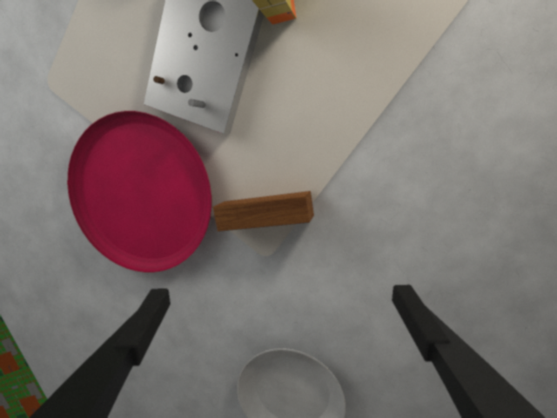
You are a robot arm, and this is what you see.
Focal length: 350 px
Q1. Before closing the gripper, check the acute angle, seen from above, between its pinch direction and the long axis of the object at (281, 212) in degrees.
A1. 8

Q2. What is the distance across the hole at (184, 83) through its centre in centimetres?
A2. 2.2

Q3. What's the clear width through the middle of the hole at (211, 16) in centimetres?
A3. 3.4

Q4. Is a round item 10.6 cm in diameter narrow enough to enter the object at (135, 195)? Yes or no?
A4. Yes

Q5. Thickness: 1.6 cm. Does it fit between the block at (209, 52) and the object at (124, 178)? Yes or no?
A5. No

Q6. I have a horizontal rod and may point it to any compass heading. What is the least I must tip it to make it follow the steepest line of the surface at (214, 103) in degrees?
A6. 0

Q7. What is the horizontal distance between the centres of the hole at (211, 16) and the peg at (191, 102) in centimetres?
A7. 10.0

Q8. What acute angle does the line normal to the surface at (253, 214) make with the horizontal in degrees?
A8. 90

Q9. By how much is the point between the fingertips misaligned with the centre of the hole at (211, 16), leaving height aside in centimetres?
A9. 24.8

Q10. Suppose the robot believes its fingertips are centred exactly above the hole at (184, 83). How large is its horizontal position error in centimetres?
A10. 22.8

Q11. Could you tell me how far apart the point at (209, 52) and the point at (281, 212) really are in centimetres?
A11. 20.9

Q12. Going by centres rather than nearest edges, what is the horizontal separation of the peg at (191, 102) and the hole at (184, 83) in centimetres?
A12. 3.4

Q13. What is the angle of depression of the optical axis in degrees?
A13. 72

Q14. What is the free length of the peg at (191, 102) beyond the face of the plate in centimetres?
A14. 2.9

